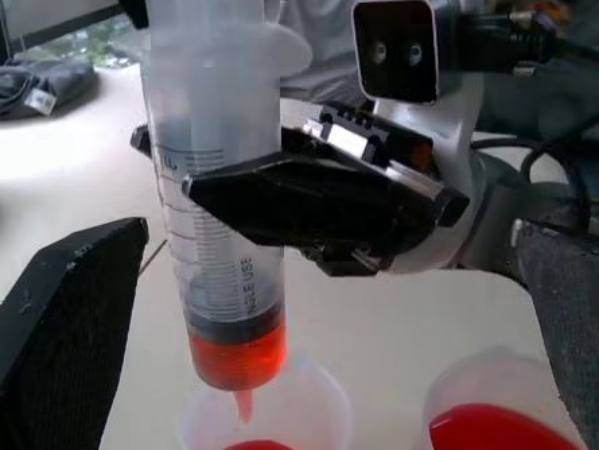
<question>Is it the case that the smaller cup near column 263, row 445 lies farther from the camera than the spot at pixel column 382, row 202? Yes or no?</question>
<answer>Yes.</answer>
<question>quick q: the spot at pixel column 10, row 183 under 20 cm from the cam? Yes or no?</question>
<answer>No.</answer>
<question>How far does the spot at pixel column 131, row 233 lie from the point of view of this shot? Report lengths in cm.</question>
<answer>About 9.6 cm.</answer>
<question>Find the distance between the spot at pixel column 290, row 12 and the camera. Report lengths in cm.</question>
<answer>About 96.9 cm.</answer>
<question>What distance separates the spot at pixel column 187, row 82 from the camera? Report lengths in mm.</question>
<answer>About 152 mm.</answer>
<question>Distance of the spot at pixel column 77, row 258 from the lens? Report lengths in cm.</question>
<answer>About 7.5 cm.</answer>
